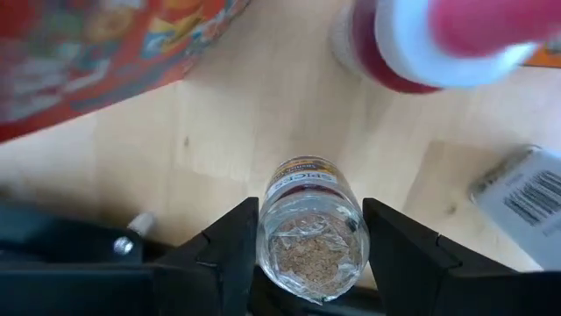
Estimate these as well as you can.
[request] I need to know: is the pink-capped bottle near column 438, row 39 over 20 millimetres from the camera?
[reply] yes
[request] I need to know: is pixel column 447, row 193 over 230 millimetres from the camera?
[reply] no
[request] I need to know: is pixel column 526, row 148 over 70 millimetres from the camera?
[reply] yes
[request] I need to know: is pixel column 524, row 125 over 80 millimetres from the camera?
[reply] yes
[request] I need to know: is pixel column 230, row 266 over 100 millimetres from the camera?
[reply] no
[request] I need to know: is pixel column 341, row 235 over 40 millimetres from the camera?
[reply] yes
